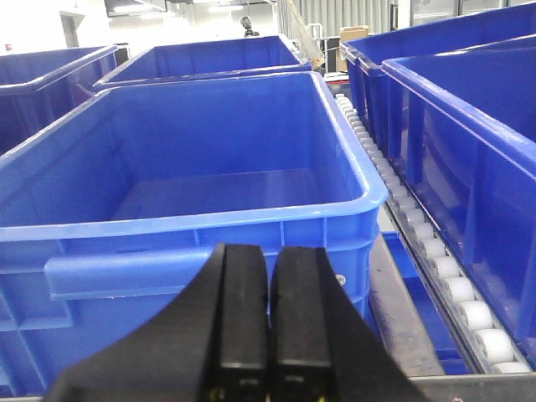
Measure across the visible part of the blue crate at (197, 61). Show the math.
Physical size ≈ 34.5 cm
Edges: (116, 69), (297, 52)
Size in the image = √((297 − 116)² + (69 − 52)²) = 182 px
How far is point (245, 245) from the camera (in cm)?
12.3
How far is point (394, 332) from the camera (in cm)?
33.6
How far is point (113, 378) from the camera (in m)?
0.061
